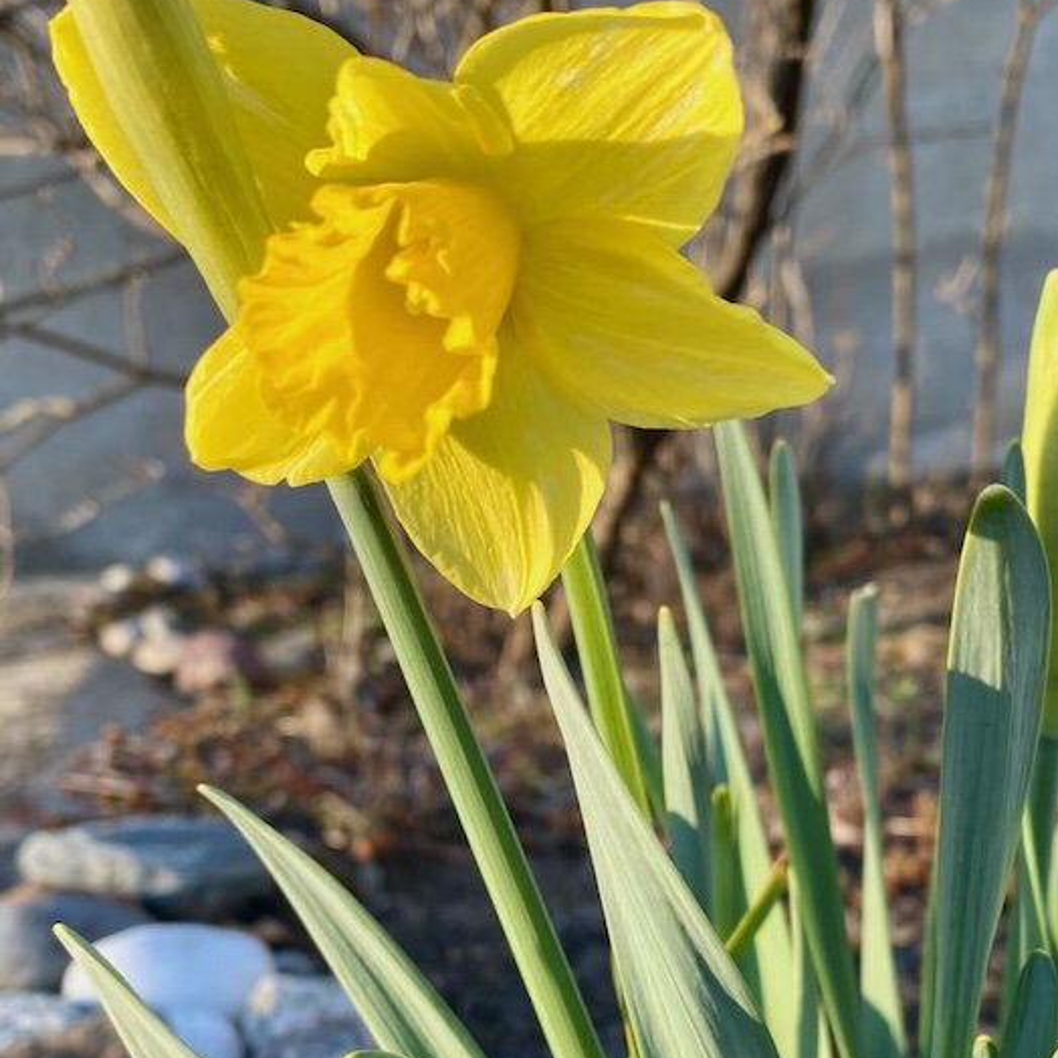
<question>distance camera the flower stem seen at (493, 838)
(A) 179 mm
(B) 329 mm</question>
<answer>(B) 329 mm</answer>
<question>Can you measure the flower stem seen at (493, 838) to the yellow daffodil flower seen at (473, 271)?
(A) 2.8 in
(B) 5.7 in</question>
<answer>(A) 2.8 in</answer>
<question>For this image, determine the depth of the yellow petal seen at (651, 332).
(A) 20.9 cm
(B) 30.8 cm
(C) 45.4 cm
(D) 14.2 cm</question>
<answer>(B) 30.8 cm</answer>
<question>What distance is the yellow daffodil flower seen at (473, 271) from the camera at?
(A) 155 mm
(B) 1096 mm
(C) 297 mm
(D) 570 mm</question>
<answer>(C) 297 mm</answer>
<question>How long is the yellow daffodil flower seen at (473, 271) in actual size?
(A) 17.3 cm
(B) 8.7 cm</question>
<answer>(B) 8.7 cm</answer>
